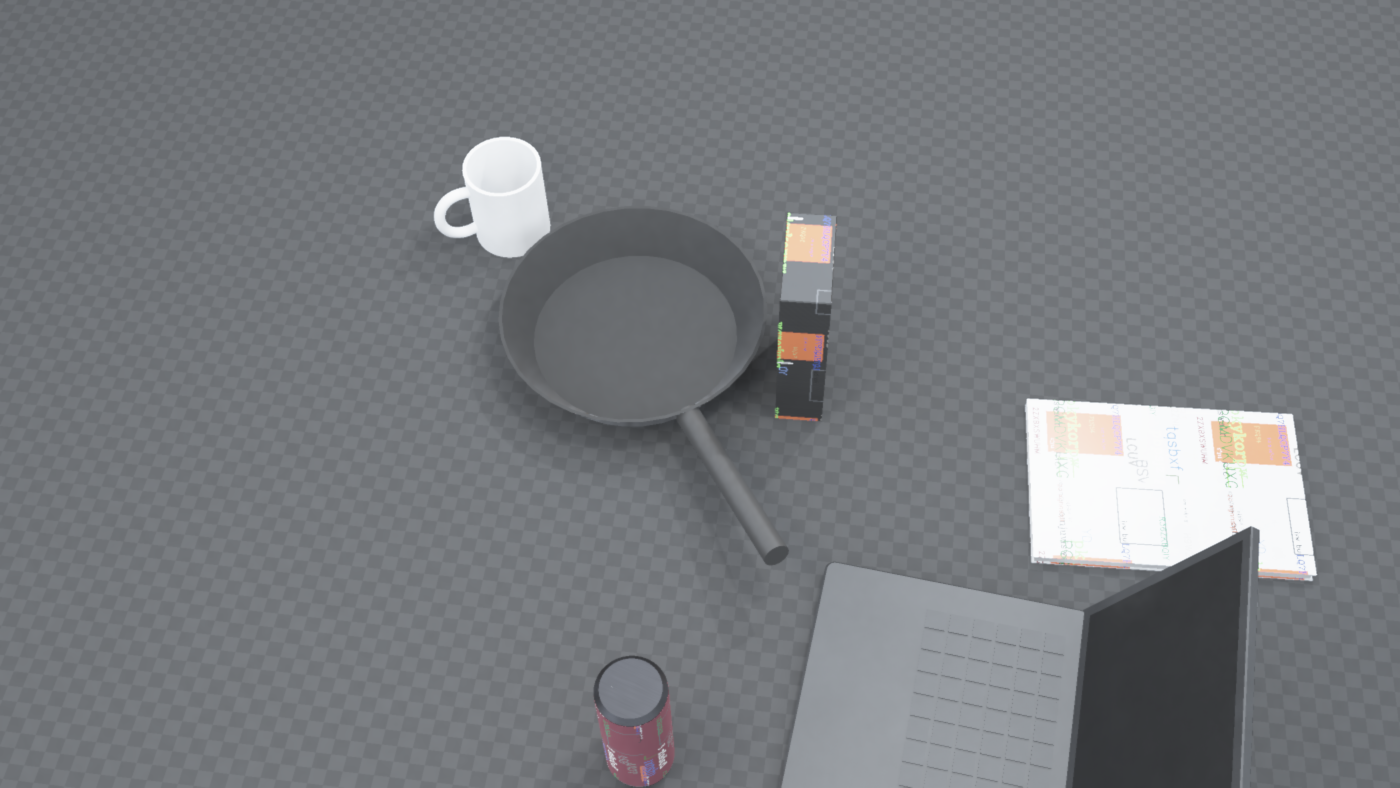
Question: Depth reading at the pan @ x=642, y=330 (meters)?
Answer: 1.41 meters

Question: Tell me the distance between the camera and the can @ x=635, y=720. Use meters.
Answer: 1.07 meters

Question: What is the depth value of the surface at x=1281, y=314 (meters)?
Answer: 1.41 meters

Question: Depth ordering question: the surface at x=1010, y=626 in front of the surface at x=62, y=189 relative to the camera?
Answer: yes

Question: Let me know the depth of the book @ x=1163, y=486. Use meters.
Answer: 1.30 meters

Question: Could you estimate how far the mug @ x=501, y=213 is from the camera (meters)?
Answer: 1.41 meters

